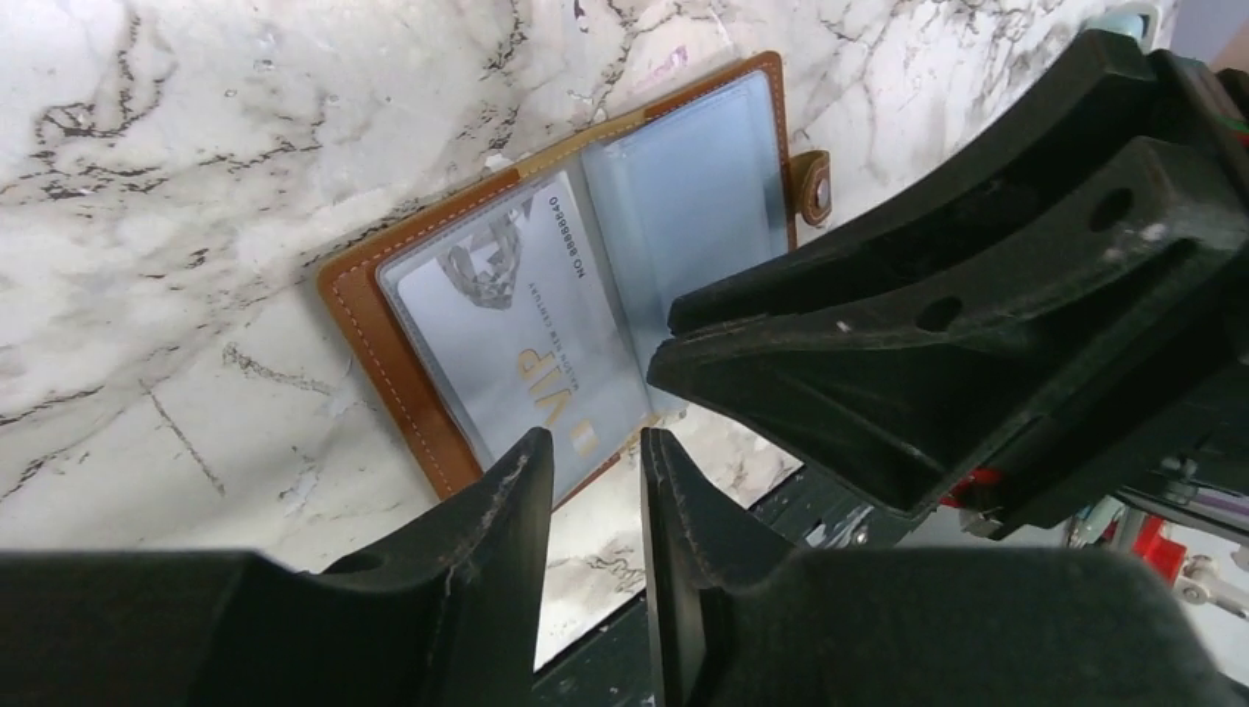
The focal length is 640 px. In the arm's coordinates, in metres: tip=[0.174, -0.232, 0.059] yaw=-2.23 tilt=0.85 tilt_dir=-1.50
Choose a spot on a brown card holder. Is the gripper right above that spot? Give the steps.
Brown card holder: at (352, 295)
Going straight down, the gripper lands at: (511, 392)
Error right in the picture ≈ -0.037 m
Error up in the picture ≈ 0.033 m
Picture right, in the arm's axes = (cos(yaw), sin(yaw)) = (cos(-2.23), sin(-2.23)) = (-0.612, -0.790)
Picture up, in the arm's axes = (-sin(yaw), cos(yaw)) = (0.790, -0.612)
Move = error right × picture right + error up × picture up = -0.037 × (-0.612, -0.790) + 0.033 × (0.790, -0.612) = (0.049, 0.009) m
Goal = tip + move = (0.174, -0.232) + (0.049, 0.009) = (0.223, -0.223) m
Length of the move = √(0.049² + 0.009²) = 0.050 m
Lined up (within 0.02 m)? 0.050 ≥ 0.02, so no
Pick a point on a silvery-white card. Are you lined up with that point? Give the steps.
Silvery-white card: at (497, 293)
Going straight down, the gripper lands at: (511, 392)
Error right in the picture ≈ -0.001 m
Error up in the picture ≈ 0.028 m
Picture right, in the arm's axes = (cos(yaw), sin(yaw)) = (cos(-2.23), sin(-2.23)) = (-0.612, -0.790)
Picture up, in the arm's axes = (-sin(yaw), cos(yaw)) = (0.790, -0.612)
Move = error right × picture right + error up × picture up = -0.001 × (-0.612, -0.790) + 0.028 × (0.790, -0.612) = (0.023, -0.016) m
Goal = tip + move = (0.174, -0.232) + (0.023, -0.016) = (0.197, -0.248) m
Length of the move = √(0.023² + (-0.016)²) = 0.028 m
Lined up (within 0.02 m)? 0.028 ≥ 0.02, so no
